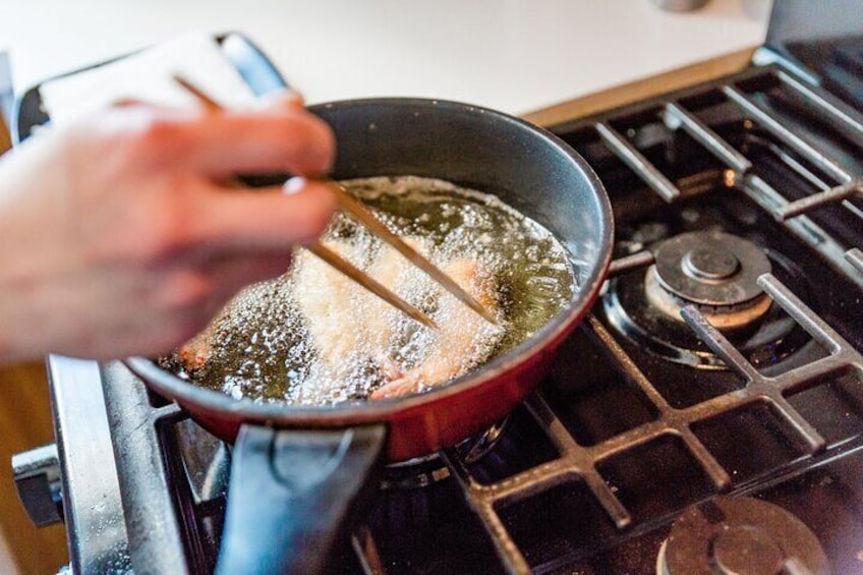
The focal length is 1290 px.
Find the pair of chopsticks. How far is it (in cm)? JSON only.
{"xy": [381, 233], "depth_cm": 63.7}
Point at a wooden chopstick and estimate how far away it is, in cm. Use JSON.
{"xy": [322, 247], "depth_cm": 60.8}
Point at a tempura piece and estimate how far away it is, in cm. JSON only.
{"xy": [453, 334], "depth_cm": 72.7}
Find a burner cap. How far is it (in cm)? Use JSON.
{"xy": [740, 541], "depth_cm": 62.2}
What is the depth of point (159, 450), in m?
0.677
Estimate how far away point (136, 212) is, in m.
0.498
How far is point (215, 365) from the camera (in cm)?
71.7
